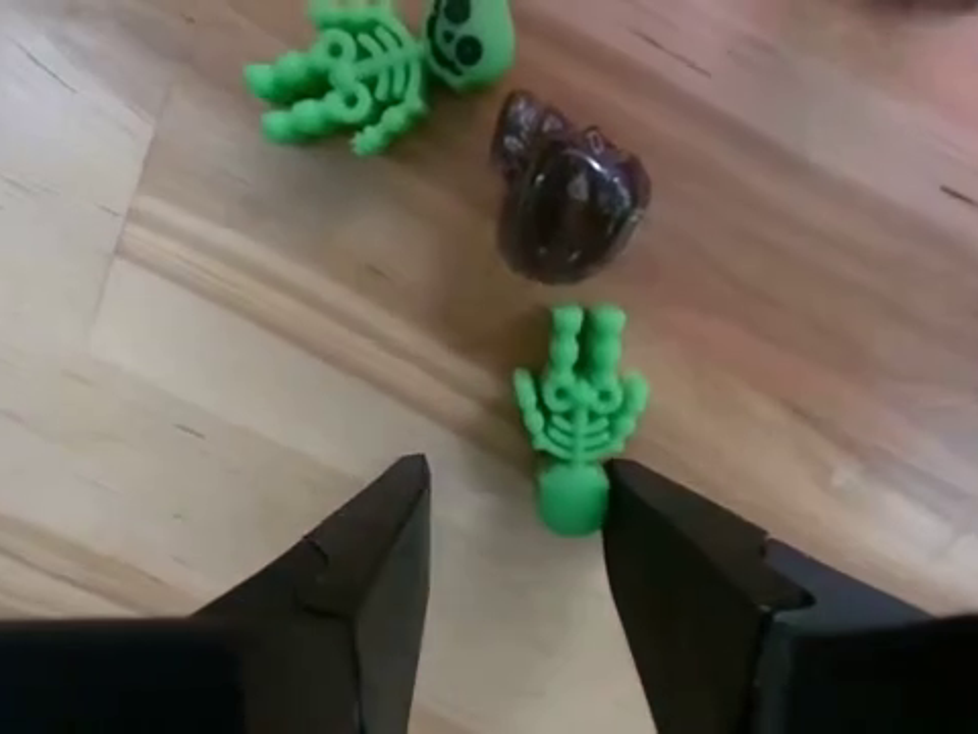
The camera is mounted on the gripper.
How far does the camera sit from the small green skeleton (millimeters)? No need to be exact. Just the number.

93

what sideways move puts the gripper in line with the dark brown trinket (millimeters)? No need to be exact.

right by 2

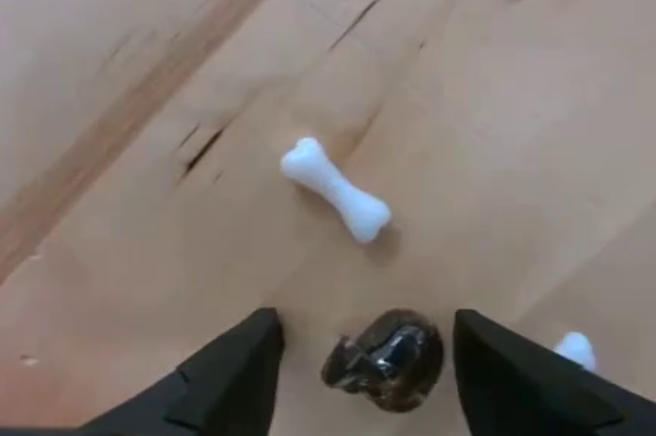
How far does the camera sit from the small dark brown trinket (millimeters)? No need to be exact. Just the number.

96

what sideways move puts the gripper in line with the white bone (millimeters)? No need to be exact.

left by 8

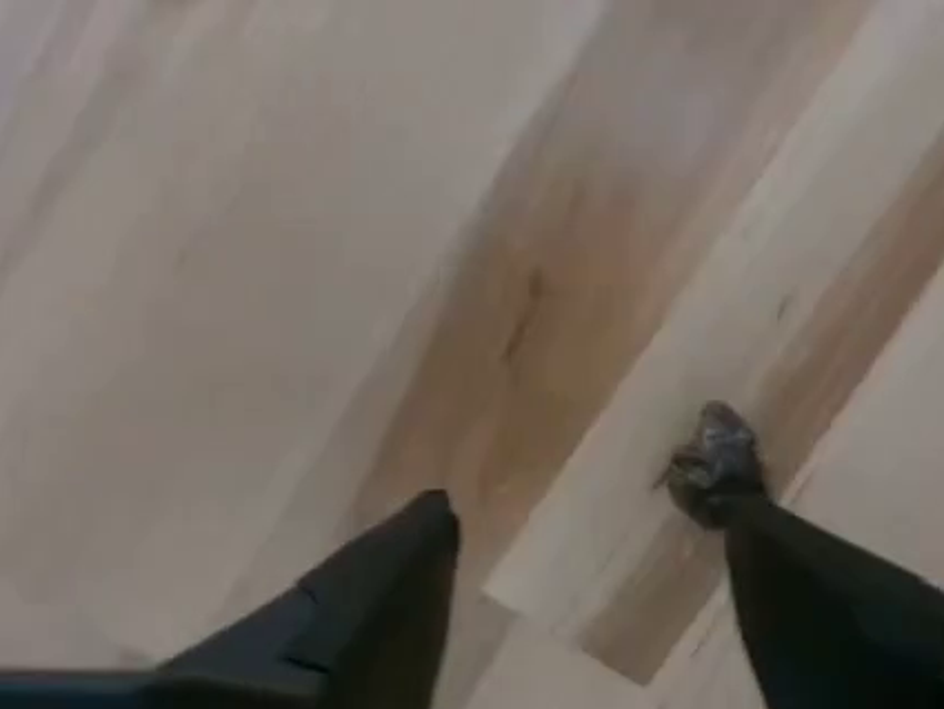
How far does the camera sit from the brown trinket at (716, 456) (millimeters)? No need to be exact. Just the number.

152

what sideways move puts the gripper in line with the brown trinket at (716, 456) (millimeters)? No need to be exact.

right by 28

